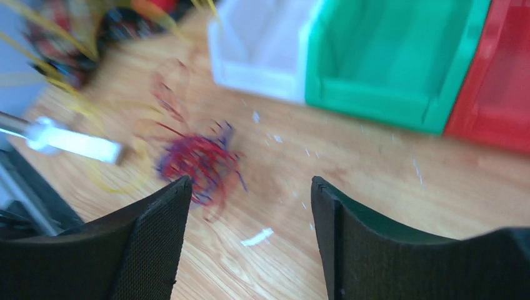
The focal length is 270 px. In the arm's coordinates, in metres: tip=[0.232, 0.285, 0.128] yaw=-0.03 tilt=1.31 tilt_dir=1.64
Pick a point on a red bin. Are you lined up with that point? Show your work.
Red bin: at (490, 115)
Where the gripper would land if lowered vertically: (303, 219)
Gap right in the image ≈ 0.151 m
Gap up in the image ≈ 0.058 m
Image right, in the arm's axes = (cos(yaw), sin(yaw)) = (cos(-0.03), sin(-0.03)) = (1.000, -0.030)
Image up, in the arm's axes = (-sin(yaw), cos(yaw)) = (0.030, 1.000)
Move = gap right × image right + gap up × image up = 0.151 × (1.000, -0.030) + 0.058 × (0.030, 1.000) = (0.153, 0.053) m
Goal = tip + move = (0.232, 0.285) + (0.153, 0.053) = (0.385, 0.338) m
Distance to move = √(0.153² + 0.053²) = 0.162 m
Lined up (within 0.02 m)? 0.162 ≥ 0.02, so no
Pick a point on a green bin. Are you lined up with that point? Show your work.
Green bin: at (392, 47)
Where the gripper would land if lowered vertically: (303, 219)
Gap right in the image ≈ 0.111 m
Gap up in the image ≈ 0.175 m
Image right, in the arm's axes = (cos(yaw), sin(yaw)) = (cos(-0.03), sin(-0.03)) = (1.000, -0.030)
Image up, in the arm's axes = (-sin(yaw), cos(yaw)) = (0.030, 1.000)
Move = gap right × image right + gap up × image up = 0.111 × (1.000, -0.030) + 0.175 × (0.030, 1.000) = (0.116, 0.172) m
Goal = tip + move = (0.232, 0.285) + (0.116, 0.172) = (0.348, 0.457) m
Distance to move = √(0.116² + 0.172²) = 0.207 m
Lined up (within 0.02 m)? 0.207 ≥ 0.02, so no
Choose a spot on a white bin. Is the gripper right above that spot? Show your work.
White bin: at (258, 40)
Where the gripper would land if lowered vertically: (303, 219)
Gap right in the image ≈ -0.043 m
Gap up in the image ≈ 0.236 m
Image right, in the arm's axes = (cos(yaw), sin(yaw)) = (cos(-0.03), sin(-0.03)) = (1.000, -0.030)
Image up, in the arm's axes = (-sin(yaw), cos(yaw)) = (0.030, 1.000)
Move = gap right × image right + gap up × image up = -0.043 × (1.000, -0.030) + 0.236 × (0.030, 1.000) = (-0.036, 0.237) m
Goal = tip + move = (0.232, 0.285) + (-0.036, 0.237) = (0.196, 0.522) m
Distance to move = √((-0.036)² + 0.237²) = 0.240 m
Lined up (within 0.02 m)? 0.240 ≥ 0.02, so no
